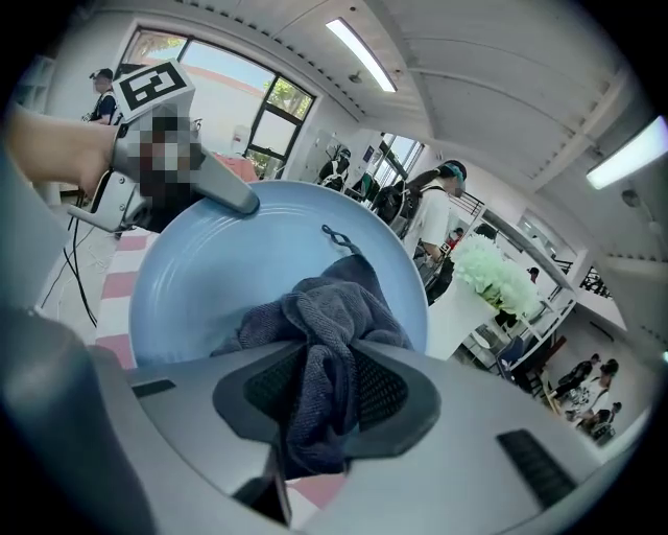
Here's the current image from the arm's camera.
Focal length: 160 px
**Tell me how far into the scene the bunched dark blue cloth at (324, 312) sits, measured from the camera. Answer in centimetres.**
10.2 cm

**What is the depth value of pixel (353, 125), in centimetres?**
299.9 cm

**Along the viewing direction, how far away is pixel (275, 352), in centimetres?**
7.9 cm

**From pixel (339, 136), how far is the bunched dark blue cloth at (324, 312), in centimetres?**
410.2 cm

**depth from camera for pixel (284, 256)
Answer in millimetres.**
164 mm

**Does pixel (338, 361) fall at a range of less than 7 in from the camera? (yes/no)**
yes

